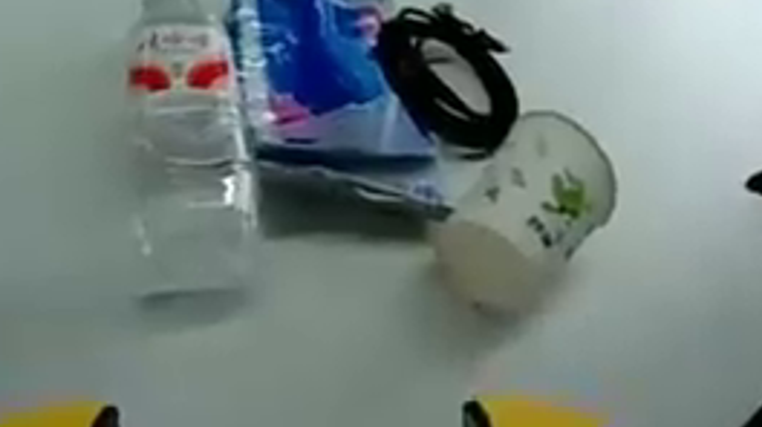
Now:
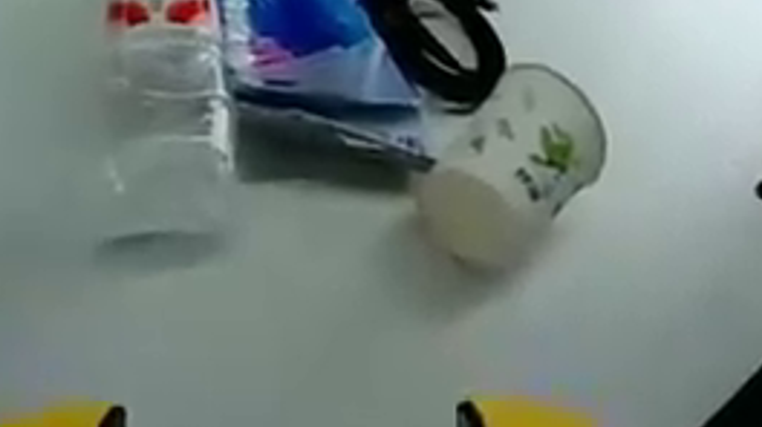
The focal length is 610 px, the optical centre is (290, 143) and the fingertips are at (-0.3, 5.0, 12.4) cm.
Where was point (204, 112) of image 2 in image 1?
[227, 174]
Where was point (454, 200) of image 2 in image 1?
[471, 249]
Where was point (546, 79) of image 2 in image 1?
[558, 125]
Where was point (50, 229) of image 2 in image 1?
[75, 287]
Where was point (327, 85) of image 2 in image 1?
[346, 140]
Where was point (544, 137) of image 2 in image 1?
[556, 184]
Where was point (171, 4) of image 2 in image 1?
[191, 68]
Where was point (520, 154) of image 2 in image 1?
[533, 202]
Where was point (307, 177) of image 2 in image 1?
[329, 231]
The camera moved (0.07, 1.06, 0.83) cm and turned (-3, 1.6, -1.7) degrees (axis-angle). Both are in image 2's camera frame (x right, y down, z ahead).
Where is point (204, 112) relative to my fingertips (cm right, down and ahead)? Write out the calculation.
In image 1: (227, 174)
Lens distortion: small
Corrected for the turn = (227, 174) rotated by (3, -1.6, 1.7) degrees = (209, 140)
Disparity in y = 140 − 112 = 28 px
Pixels from centre = 140 − 143 = -3 px
Depth = (focal length × move down − pixels from centre × move ahead) / disparity = (610 × 1.06 − (-3) × 0.83) / 28 = (646.6 − (-2.49)) / 28 = 649.09 / 28 = 23.2 cm
Right of the camera = (x − centre x) × depth / focal length = (204 − 290) × 23.2 / 610 = -3.3 cm
Down from the camera = (y − centre y) × depth / focal length = (112 − 143) × 23.2 / 610 = -1.2 cm
Offset = (right, down, depth) − fingertips = (-3.3, -1.2, 23.2) − (-0.3, 5.0, 12.4) = (-3.0, -6.2, 10.8) cm
Between the fingers? no
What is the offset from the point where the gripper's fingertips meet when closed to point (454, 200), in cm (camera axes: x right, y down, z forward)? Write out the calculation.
In image 1: (471, 249)
Lens distortion: too large to triangulate
Estimated depth ≈ 24.9 cm
Right of the camera ≈ 6.9 cm
Down from the camera ≈ 2.4 cm
Offset = (right, down, depth) − fingertips = (6.9, 2.4, 24.9) − (-0.3, 5.0, 12.4) = (7.2, -2.6, 12.5) cm
Between the fingers? no
